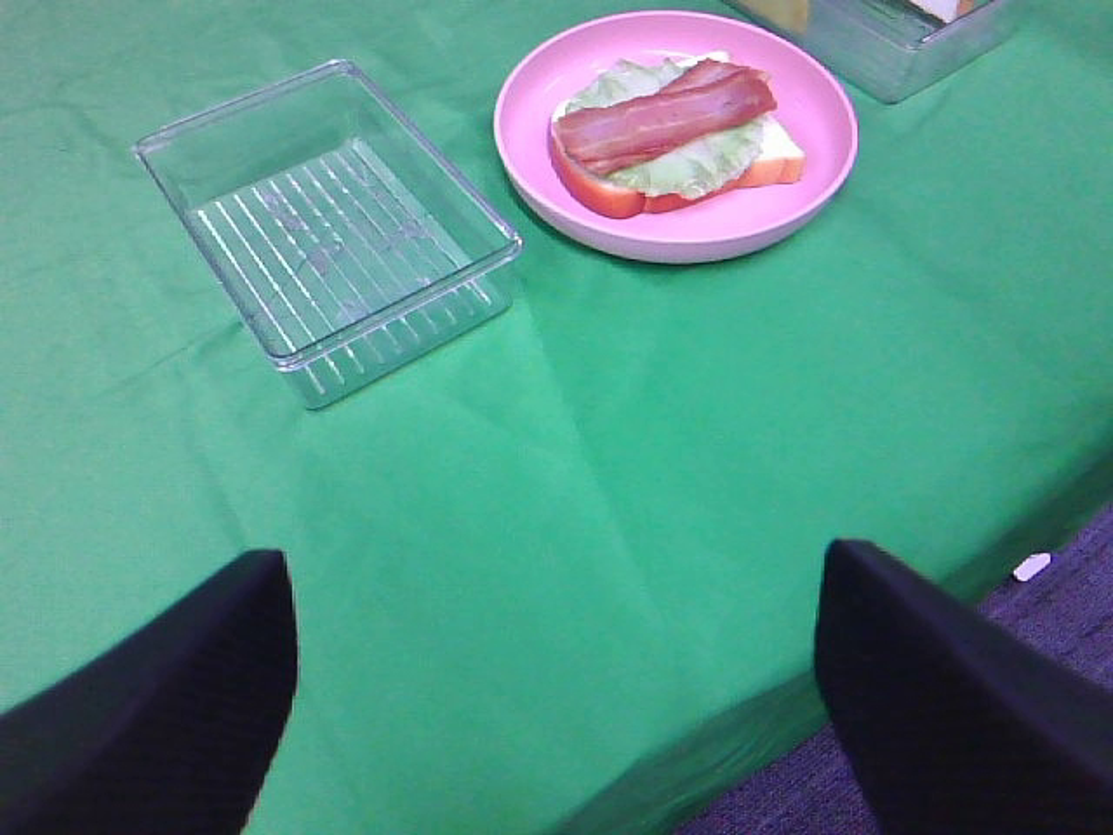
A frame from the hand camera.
[request] Planning a pinch grasp on the sandwich at [663, 138]: how wide is it? No need to be exact.
[reply] Around 13 centimetres.
[request] Camera-to-sandwich at [663, 138] range? No need to be exact.
[reply] Around 49 centimetres.
